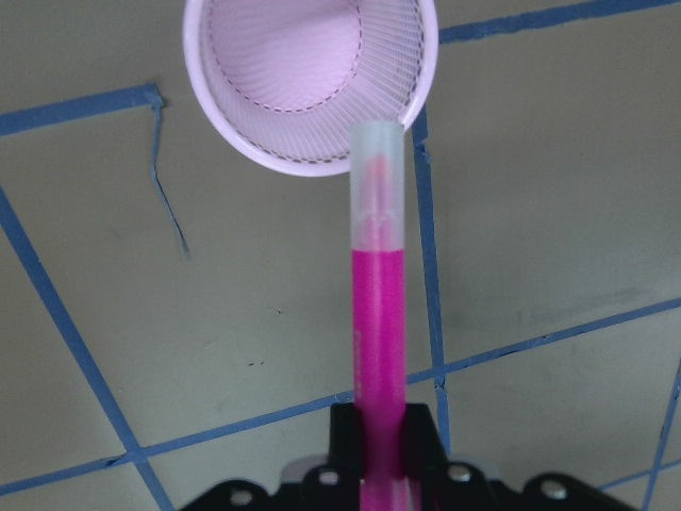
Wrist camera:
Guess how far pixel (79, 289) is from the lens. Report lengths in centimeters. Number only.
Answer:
29.9
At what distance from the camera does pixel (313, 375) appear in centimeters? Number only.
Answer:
37.1
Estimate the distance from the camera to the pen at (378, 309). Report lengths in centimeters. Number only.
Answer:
14.3
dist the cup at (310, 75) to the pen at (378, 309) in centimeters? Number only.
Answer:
16.4
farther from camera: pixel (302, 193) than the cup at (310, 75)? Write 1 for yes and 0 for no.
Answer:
1
